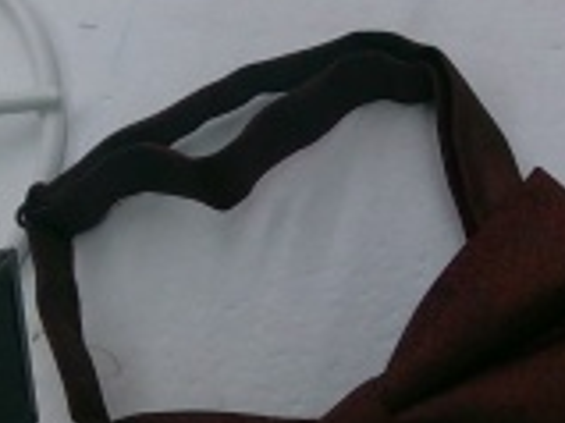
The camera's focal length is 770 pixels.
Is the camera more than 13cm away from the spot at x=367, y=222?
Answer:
yes
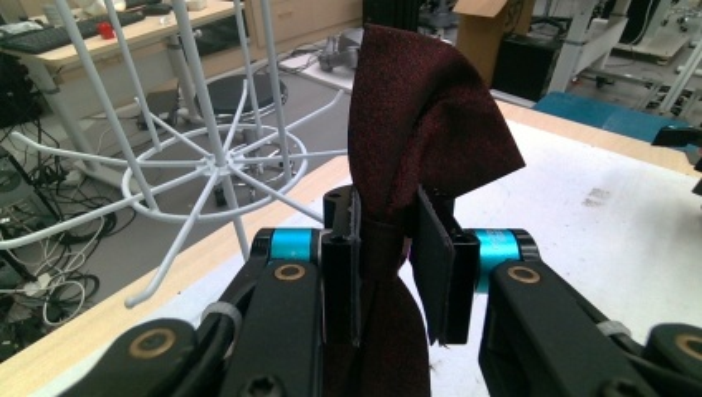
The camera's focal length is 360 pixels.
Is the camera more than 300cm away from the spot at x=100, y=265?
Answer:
no
